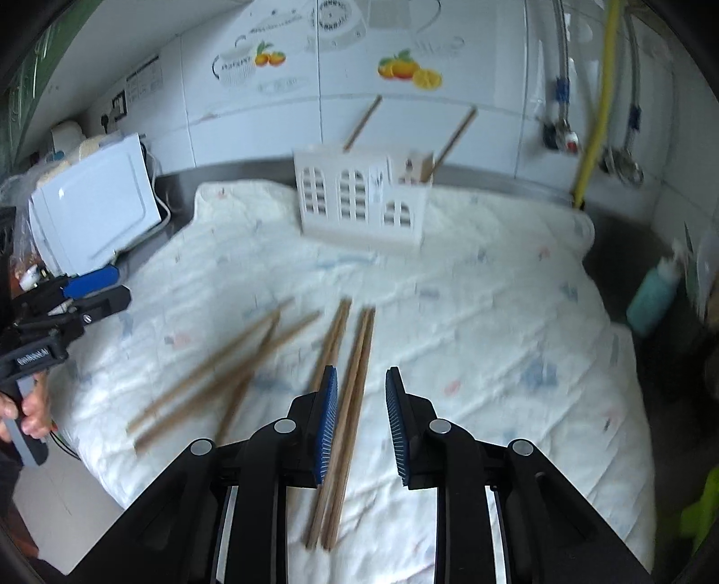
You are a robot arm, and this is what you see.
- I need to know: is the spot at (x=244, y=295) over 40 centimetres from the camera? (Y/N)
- N
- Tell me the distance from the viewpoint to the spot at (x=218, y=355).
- approx. 25.5 centimetres
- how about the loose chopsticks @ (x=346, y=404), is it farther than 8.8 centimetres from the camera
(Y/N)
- Y
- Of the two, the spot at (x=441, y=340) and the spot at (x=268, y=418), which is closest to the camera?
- the spot at (x=268, y=418)
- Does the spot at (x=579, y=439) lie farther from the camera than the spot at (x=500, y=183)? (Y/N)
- N
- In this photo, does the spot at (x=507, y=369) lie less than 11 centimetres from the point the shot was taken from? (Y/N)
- N
